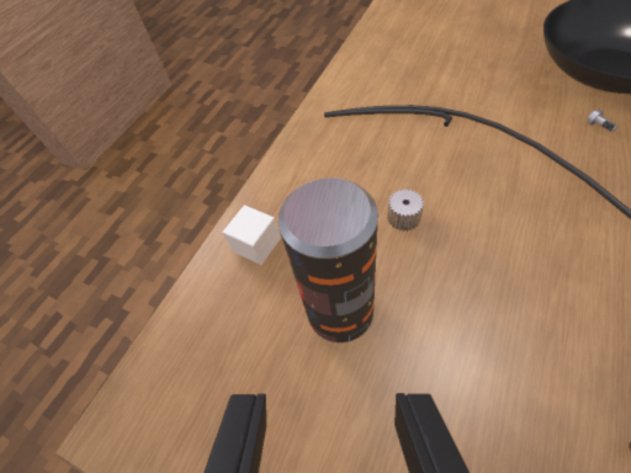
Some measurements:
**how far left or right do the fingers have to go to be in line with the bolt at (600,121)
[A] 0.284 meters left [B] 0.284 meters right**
[B]

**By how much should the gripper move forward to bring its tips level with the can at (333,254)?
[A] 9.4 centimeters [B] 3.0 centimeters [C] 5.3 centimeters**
[A]

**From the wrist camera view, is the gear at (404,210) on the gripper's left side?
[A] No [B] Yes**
[A]

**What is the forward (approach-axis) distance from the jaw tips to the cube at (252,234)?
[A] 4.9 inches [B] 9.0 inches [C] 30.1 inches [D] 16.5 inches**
[B]

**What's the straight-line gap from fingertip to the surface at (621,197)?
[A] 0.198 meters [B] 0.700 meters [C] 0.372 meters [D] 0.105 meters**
[C]

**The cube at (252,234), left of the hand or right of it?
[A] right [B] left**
[B]

